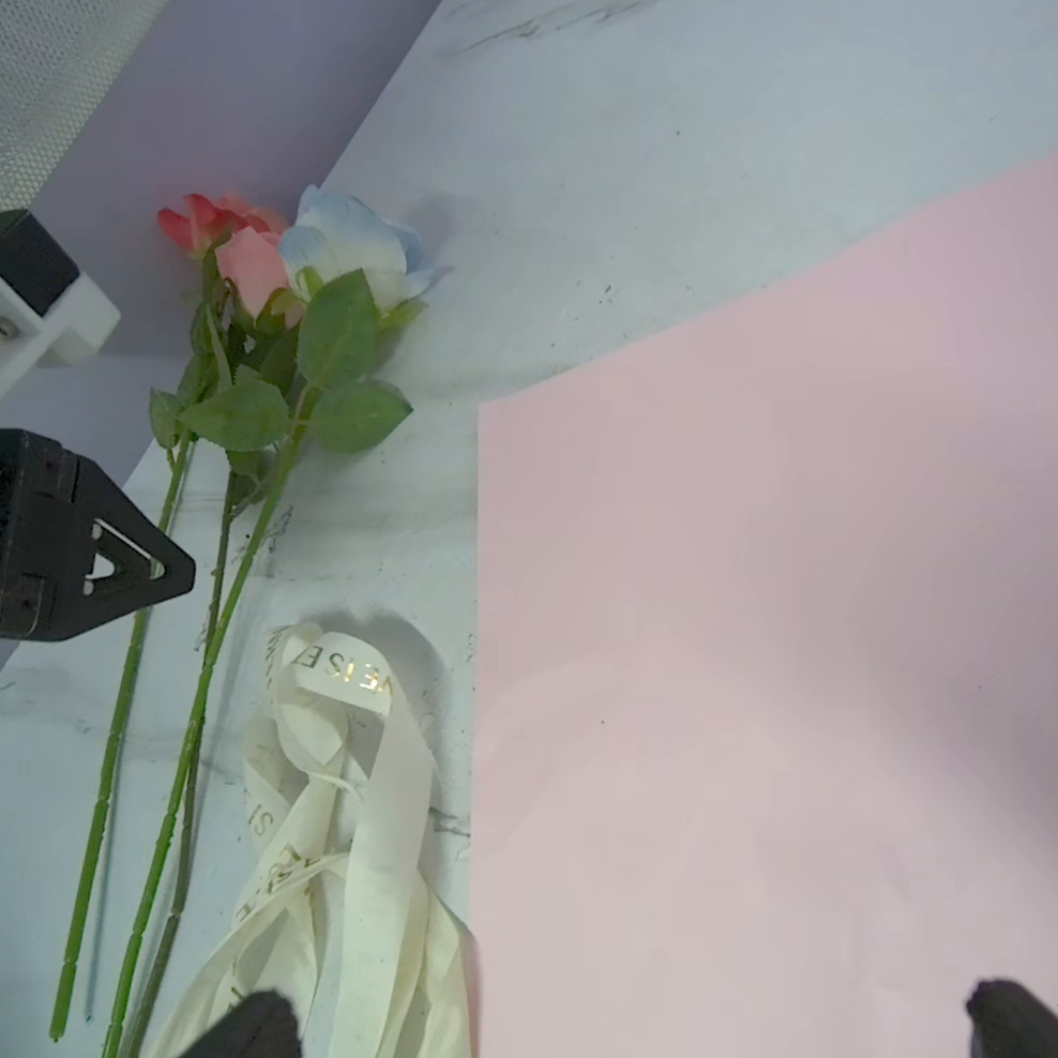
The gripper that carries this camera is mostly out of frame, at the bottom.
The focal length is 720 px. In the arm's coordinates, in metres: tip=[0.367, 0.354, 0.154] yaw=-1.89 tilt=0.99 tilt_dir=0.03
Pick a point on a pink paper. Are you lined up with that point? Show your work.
Pink paper: at (967, 650)
Where the gripper would land, going straight down: (830, 992)
Offset right in the image ≈ 0.052 m
Offset up in the image ≈ 0.086 m
Image right, in the arm's axes = (cos(yaw), sin(yaw)) = (cos(-1.89), sin(-1.89)) = (-0.314, -0.949)
Image up, in the arm's axes = (-sin(yaw), cos(yaw)) = (0.949, -0.314)
Move = offset right × image right + offset up × image up = 0.052 × (-0.314, -0.949) + 0.086 × (0.949, -0.314) = (0.065, -0.076) m
Target = tip + move = (0.367, 0.354) + (0.065, -0.076) = (0.432, 0.278) m
Distance to move = √(0.065² + (-0.076)²) = 0.100 m
Lined up (within 0.02 m)? 0.100 ≥ 0.02, so no
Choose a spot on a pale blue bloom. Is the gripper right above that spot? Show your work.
Pale blue bloom: at (338, 240)
Where the gripper would land, going straight down: (830, 992)
Offset right in the image ≈ -0.197 m
Offset up in the image ≈ 0.325 m
Image right, in the arm's axes = (cos(yaw), sin(yaw)) = (cos(-1.89), sin(-1.89)) = (-0.314, -0.949)
Image up, in the arm's axes = (-sin(yaw), cos(yaw)) = (0.949, -0.314)
Move = offset right × image right + offset up × image up = -0.197 × (-0.314, -0.949) + 0.325 × (0.949, -0.314) = (0.370, 0.085) m
Target = tip + move = (0.367, 0.354) + (0.370, 0.085) = (0.737, 0.439) m
Distance to move = √(0.370² + 0.085²) = 0.380 m
Lined up (within 0.02 m)? 0.380 ≥ 0.02, so no
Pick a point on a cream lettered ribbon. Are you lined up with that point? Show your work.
Cream lettered ribbon: at (325, 673)
Where the gripper would land, going straight down: (830, 992)
Offset right in the image ≈ -0.191 m
Offset up in the image ≈ 0.113 m
Image right, in the arm's axes = (cos(yaw), sin(yaw)) = (cos(-1.89), sin(-1.89)) = (-0.314, -0.949)
Image up, in the arm's axes = (-sin(yaw), cos(yaw)) = (0.949, -0.314)
Move = offset right × image right + offset up × image up = -0.191 × (-0.314, -0.949) + 0.113 × (0.949, -0.314) = (0.167, 0.146) m
Target = tip + move = (0.367, 0.354) + (0.167, 0.146) = (0.534, 0.500) m
Distance to move = √(0.167² + 0.146²) = 0.222 m
Lined up (within 0.02 m)? 0.222 ≥ 0.02, so no
